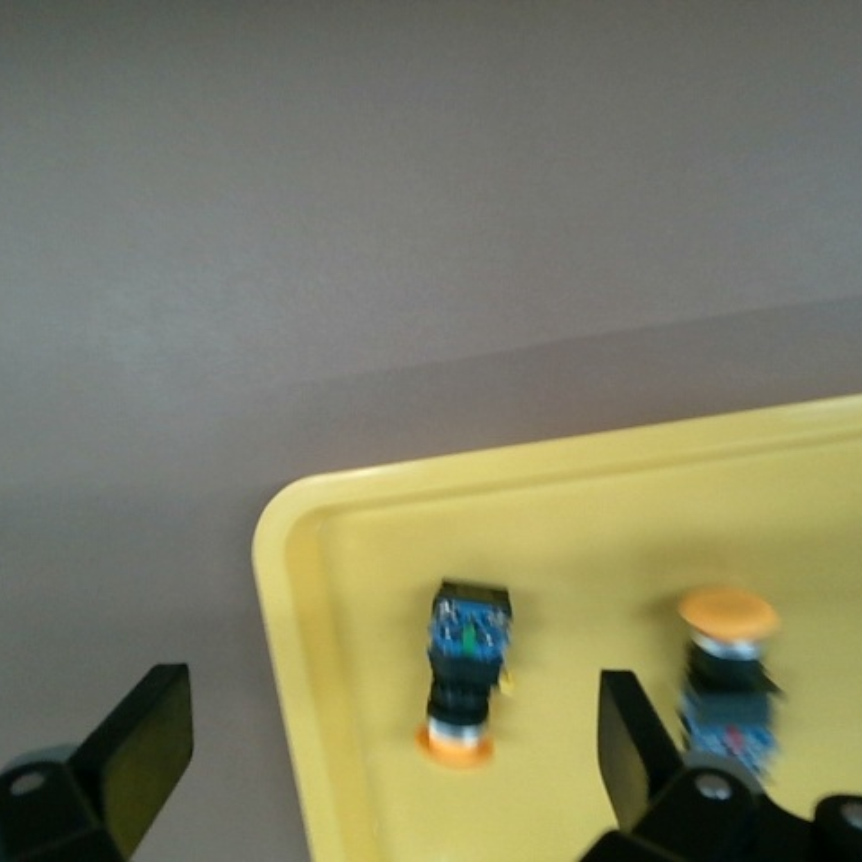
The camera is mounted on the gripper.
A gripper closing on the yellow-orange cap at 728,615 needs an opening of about 0.039 m.
